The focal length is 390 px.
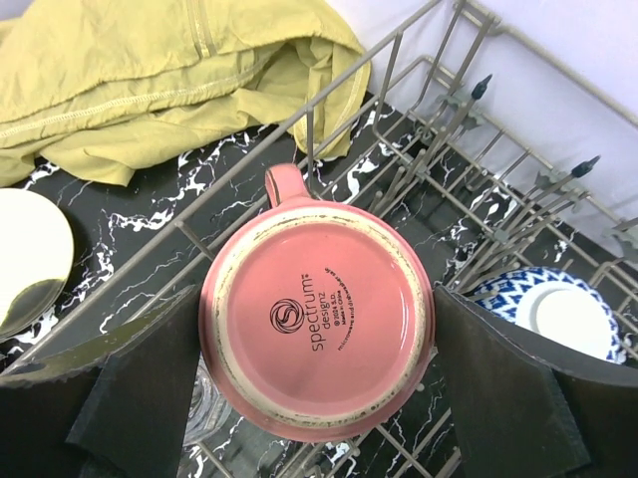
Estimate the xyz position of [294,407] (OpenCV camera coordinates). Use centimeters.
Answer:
(-1.0, 5.5, 13.0)

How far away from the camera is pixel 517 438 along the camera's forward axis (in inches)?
3.18

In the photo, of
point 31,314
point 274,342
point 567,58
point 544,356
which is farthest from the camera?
point 31,314

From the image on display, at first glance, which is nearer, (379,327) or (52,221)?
(379,327)

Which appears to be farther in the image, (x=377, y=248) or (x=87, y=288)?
(x=87, y=288)

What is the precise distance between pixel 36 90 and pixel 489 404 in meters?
0.495

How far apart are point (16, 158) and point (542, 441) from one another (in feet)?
1.646

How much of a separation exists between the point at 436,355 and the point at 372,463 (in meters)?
0.112

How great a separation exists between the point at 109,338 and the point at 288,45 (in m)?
0.423

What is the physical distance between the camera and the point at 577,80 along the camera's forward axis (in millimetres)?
267

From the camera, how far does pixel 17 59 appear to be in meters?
0.401

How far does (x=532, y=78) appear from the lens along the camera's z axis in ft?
0.960

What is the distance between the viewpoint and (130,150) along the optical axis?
1.256ft

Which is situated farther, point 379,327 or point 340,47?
point 340,47

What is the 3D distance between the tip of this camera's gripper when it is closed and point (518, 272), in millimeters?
233

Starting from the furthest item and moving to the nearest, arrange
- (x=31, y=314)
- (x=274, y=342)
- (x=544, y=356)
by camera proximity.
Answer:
(x=31, y=314) → (x=274, y=342) → (x=544, y=356)

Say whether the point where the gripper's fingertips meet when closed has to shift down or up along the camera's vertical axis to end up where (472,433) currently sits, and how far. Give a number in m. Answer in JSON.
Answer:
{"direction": "down", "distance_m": 0.033}

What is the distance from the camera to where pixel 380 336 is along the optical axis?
0.448ft

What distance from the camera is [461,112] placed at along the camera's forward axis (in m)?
0.346

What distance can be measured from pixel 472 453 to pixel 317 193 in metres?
0.328

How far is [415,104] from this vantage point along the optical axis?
0.397 meters

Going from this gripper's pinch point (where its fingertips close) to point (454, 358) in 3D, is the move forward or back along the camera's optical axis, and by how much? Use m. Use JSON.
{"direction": "back", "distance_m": 0.029}

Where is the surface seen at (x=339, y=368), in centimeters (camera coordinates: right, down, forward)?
(0.6, 4.4, 13.5)

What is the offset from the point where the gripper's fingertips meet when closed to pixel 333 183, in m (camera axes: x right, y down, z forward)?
(0.012, -0.077, 0.226)

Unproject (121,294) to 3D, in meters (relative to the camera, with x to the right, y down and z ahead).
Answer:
(-0.197, 0.050, 0.379)

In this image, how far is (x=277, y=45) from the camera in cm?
40.4

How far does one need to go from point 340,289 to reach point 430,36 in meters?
0.283
